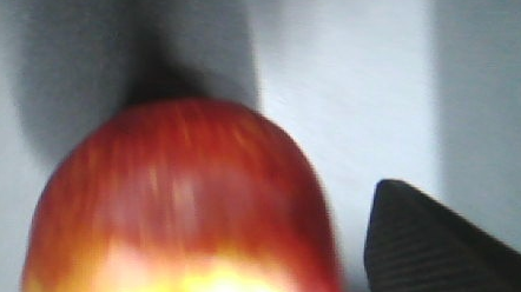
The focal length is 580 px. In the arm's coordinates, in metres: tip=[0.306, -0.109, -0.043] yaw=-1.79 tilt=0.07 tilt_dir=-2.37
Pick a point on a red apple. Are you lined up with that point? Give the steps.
Red apple: pixel (183, 260)
Going straight down, the gripper lands at: (175, 225)
Gap right in the picture ≈ -0.001 m
Gap up in the picture ≈ 0.007 m, ignoring height (the point only appears below the landing spot because of the viewpoint)
Picture right, in the arm's axes = (cos(yaw), sin(yaw)) = (cos(-1.79), sin(-1.79)) = (-0.217, -0.976)
Picture up, in the arm's axes = (-sin(yaw), cos(yaw)) = (0.976, -0.217)
Move = gap right × picture right + gap up × picture up = -0.001 × (-0.217, -0.976) + 0.007 × (0.976, -0.217) = (0.007, -0.001) m
Goal = tip + move = (0.306, -0.109) + (0.007, -0.001) = (0.313, -0.110) m
Length of the move = √(0.007² + (-0.001)²) = 0.007 m
Lined up (within 0.02 m)? 0.007 < 0.02, so yes
